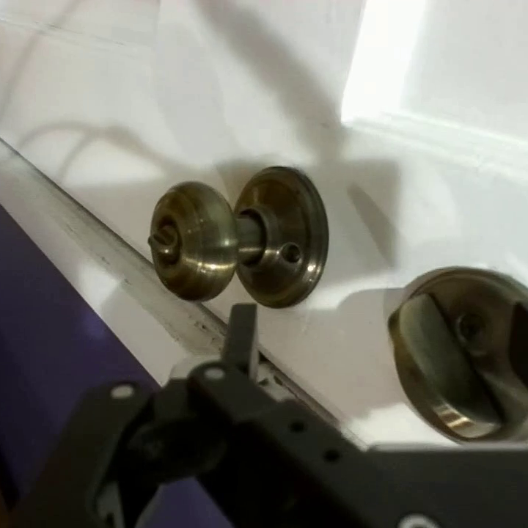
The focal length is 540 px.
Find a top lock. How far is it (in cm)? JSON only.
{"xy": [449, 358], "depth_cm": 17.9}
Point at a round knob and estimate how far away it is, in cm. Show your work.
Location: (195, 242)
Opposite edges: (193, 182), (193, 301)
Apparent size = 301 - 182 = 119 px
Actual size ≈ 5.0 cm
Depth = focal length * actual size / apparent size = 540 * 5.0 / 119 = 22.7 cm
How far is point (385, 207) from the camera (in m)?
0.22
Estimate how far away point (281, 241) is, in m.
0.24
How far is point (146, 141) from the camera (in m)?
0.36
